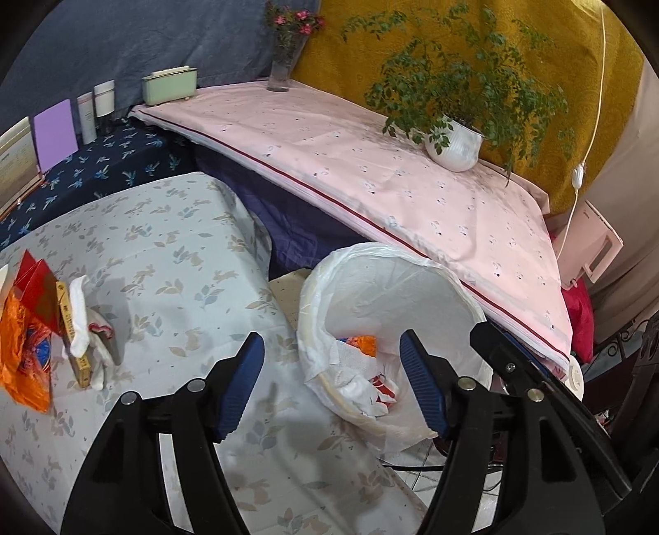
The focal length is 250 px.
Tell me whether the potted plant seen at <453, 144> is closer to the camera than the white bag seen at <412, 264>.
Nope

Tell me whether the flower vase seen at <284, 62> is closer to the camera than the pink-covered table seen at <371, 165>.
Nope

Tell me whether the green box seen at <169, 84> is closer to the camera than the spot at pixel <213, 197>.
Nope

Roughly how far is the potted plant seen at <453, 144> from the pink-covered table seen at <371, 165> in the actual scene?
Around 26.0 centimetres, point to point.

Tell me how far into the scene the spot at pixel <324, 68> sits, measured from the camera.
Somewhere near 85.2 centimetres.

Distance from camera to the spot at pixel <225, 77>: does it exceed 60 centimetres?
Yep

